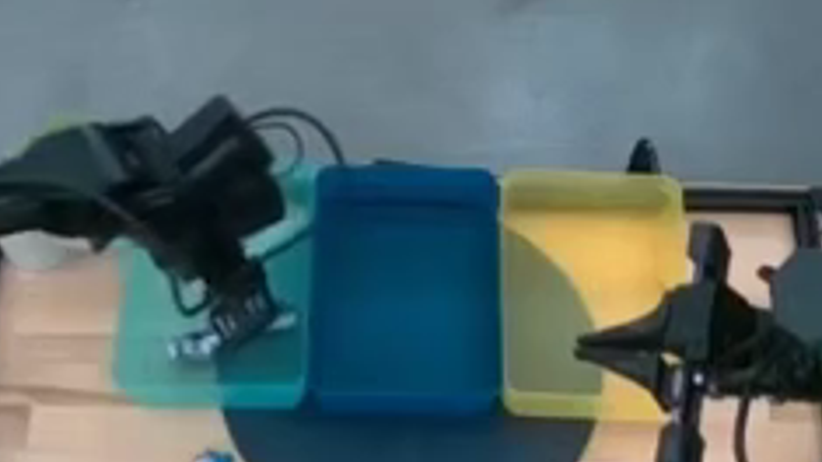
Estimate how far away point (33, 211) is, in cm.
76.1
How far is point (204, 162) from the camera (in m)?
0.830
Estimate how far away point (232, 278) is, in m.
0.949
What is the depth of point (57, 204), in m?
0.760
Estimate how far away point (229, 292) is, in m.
0.924
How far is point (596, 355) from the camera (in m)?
0.806
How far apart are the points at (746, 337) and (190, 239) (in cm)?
42.7
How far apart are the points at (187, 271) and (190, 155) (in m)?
0.129
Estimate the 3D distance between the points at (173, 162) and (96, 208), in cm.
7.7
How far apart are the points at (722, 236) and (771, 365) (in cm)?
10.5
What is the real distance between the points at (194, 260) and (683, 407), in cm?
40.4
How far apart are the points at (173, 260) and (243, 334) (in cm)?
8.2
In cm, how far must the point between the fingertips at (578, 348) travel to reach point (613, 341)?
2.7
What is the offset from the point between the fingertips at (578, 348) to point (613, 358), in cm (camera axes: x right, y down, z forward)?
2.0, 0.8, -2.8
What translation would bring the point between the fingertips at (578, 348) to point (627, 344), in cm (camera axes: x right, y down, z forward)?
3.5, -0.2, -0.8
